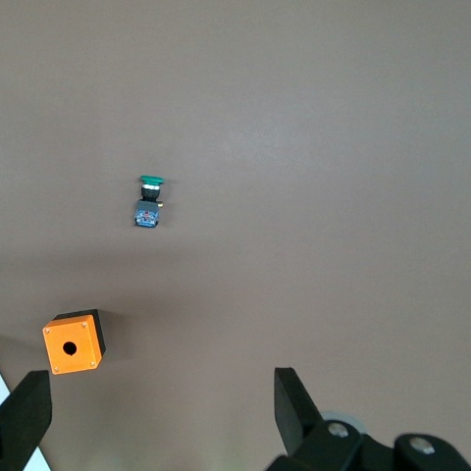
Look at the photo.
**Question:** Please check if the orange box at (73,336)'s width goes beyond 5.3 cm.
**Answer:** Yes

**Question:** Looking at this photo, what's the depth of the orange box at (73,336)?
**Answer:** Roughly 58.5 cm

